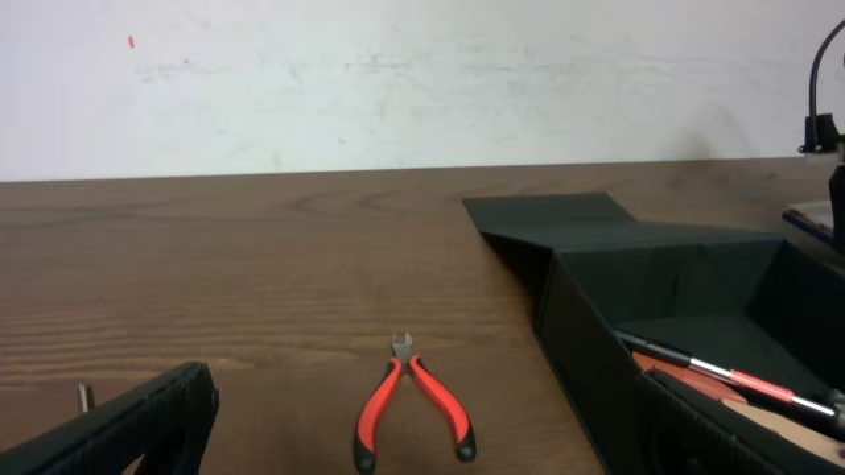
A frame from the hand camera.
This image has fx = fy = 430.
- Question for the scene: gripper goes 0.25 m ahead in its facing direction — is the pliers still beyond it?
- nope
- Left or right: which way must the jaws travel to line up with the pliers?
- left
